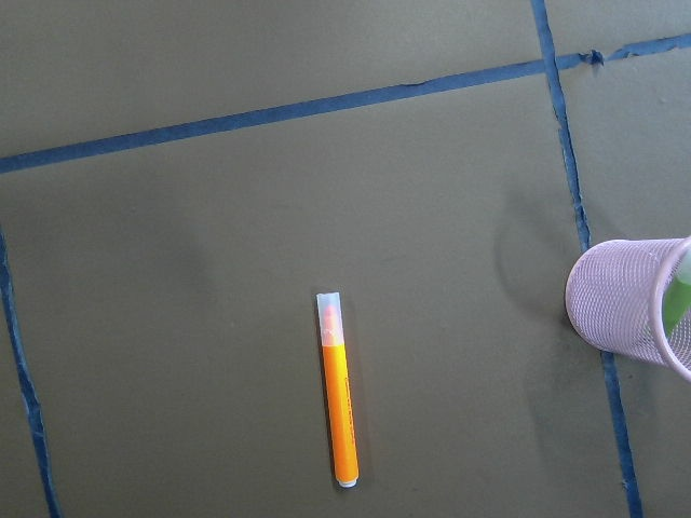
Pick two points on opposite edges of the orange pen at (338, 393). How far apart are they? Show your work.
Real size ~ 13.3 cm
Opposite edges: (328, 294), (348, 487)
Size in the image = sqrt((348 - 328)**2 + (487 - 294)**2) = 194 px
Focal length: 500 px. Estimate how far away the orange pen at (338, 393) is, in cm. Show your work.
Depth = focal length * real size / size in the image = 500 * 13.3 / 194 = 34.3 cm
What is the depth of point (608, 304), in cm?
31.7
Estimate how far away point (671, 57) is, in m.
0.37
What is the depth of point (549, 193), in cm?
36.4
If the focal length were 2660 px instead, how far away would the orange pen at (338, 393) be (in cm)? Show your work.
Depth = focal length * real size / size in the image = 2660 * 13.3 / 194 = 182.4 cm
